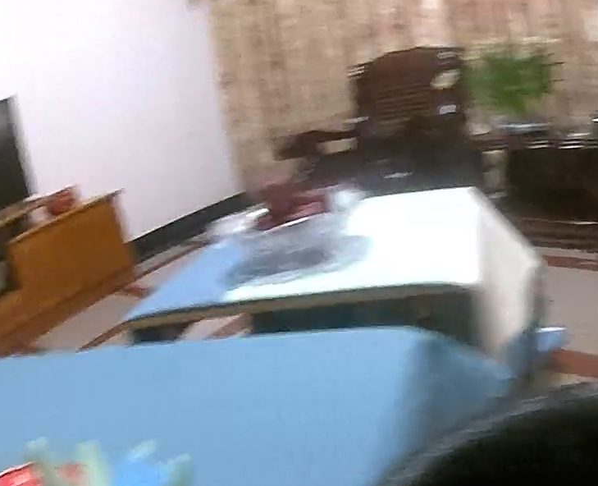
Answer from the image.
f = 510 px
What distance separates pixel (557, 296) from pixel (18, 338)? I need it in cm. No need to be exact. 280 cm.
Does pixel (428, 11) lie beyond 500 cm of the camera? No.
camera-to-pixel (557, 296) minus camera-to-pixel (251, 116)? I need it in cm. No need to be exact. -248 cm.
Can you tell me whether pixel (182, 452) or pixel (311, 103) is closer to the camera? Pixel (182, 452).
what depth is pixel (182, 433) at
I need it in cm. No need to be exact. 44 cm.
